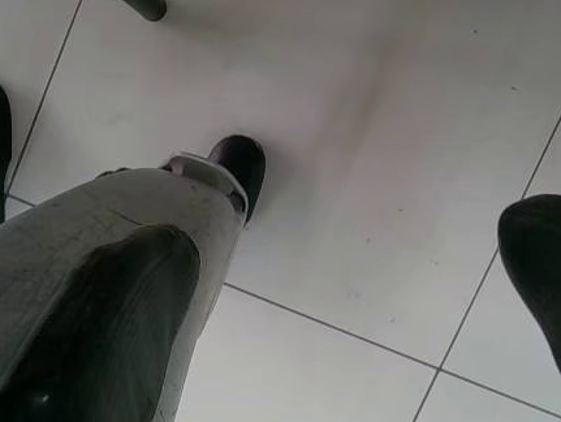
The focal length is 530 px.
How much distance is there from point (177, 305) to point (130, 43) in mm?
548

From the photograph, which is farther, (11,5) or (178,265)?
(11,5)

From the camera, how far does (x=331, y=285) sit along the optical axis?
622 mm

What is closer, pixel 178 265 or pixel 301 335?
pixel 178 265

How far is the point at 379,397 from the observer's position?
2.130 ft

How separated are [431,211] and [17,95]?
0.49 meters

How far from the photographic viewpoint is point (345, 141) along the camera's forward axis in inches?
23.36

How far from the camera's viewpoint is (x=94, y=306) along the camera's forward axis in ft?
0.22

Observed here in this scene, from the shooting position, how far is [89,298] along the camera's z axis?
0.227 feet

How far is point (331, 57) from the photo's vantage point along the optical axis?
57.8 centimetres

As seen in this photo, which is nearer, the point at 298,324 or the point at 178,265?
the point at 178,265

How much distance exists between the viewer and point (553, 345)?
9.0 cm

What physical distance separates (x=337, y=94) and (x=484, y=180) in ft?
0.65

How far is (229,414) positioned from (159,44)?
44.1 centimetres

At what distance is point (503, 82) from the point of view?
0.58 metres

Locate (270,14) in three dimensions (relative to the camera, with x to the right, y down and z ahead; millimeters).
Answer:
(-11, -216, 572)

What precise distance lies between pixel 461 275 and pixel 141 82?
43.2cm

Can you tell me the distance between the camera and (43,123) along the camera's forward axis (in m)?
0.60

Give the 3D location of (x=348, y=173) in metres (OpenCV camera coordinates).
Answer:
(0.078, -0.043, 0.600)

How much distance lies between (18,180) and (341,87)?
381 mm

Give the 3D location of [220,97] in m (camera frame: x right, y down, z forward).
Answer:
(-0.066, -0.128, 0.588)
